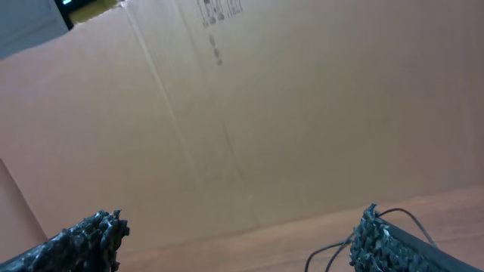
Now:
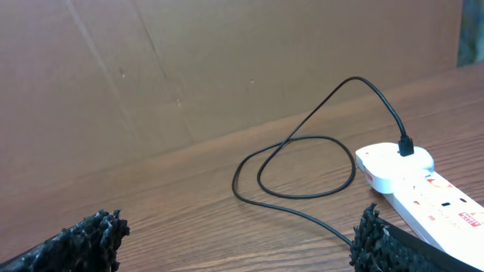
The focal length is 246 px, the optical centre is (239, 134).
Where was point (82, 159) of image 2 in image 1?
[167, 234]
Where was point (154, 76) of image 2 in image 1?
[233, 175]
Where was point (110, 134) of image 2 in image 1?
[192, 216]
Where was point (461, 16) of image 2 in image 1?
out of view
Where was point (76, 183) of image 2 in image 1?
[162, 255]
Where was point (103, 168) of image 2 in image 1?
[183, 242]
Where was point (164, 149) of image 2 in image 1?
[235, 231]
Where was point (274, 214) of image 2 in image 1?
out of view
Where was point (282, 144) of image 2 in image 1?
[343, 245]
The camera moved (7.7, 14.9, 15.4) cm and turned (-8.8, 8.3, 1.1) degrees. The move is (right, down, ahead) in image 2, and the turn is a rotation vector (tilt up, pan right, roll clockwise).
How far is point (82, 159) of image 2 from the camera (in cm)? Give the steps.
Same point in image 1: (167, 234)
Lens distortion: small
Without the rotation = (167, 234) rotated by (8.8, -8.3, -1.1) degrees = (133, 198)
Parallax in x = 133 − 82 = 51 px
Pixels from centre = 133 − 239 = -106 px
Depth = (focal length × move right − pixels from centre × move ahead) ÷ parallax = (246 × 7.7 − (-106) × 15.4) ÷ 51 = (1894.2 − (-1632.4)) ÷ 51 = 3526.6 ÷ 51 = 69.1 cm
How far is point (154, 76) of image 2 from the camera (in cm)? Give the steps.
Same point in image 1: (233, 175)
Lens distortion: small
Without the rotation = (233, 175) rotated by (8.8, -8.3, -1.1) degrees = (198, 138)
Parallax in y = 138 − 76 = 62 px
Pixels from centre = 138 − 134 = 4 px
Depth = (focal length × move down − pixels from centre × move ahead) ÷ parallax = (246 × 14.9 − 4 × 15.4) ÷ 62 = (3665.4 − 61.6) ÷ 62 = 3603.8 ÷ 62 = 58.1 cm
